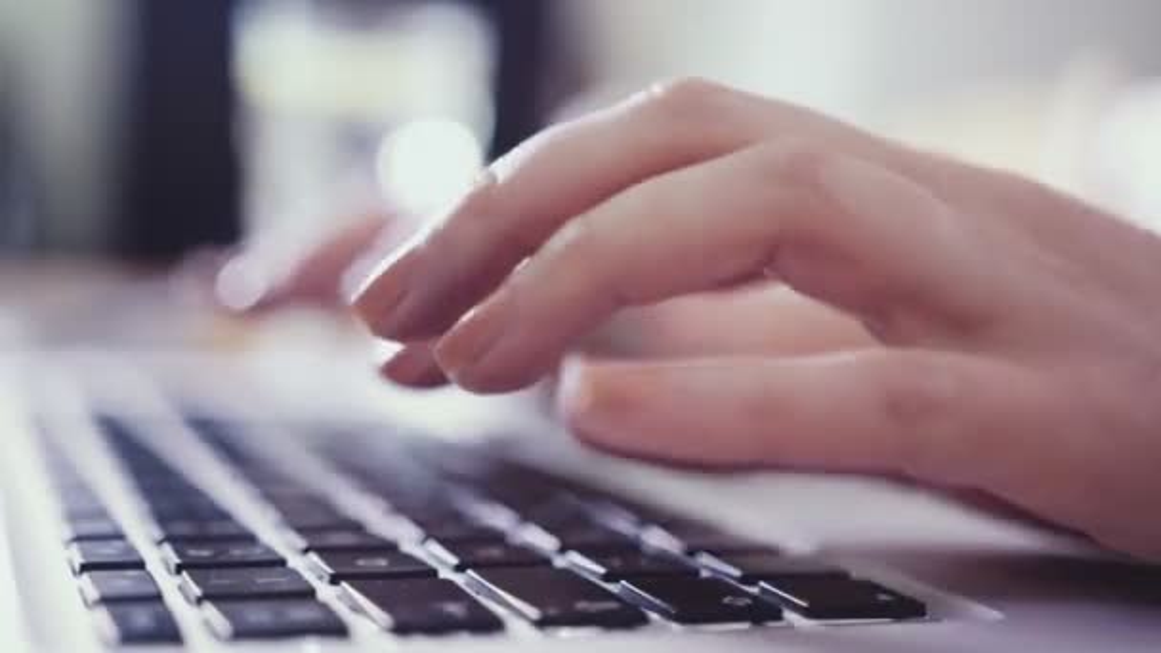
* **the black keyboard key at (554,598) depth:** 27.0 centimeters
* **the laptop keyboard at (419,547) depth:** 30.5 centimeters
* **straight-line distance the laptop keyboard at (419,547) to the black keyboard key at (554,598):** 3.9 centimeters
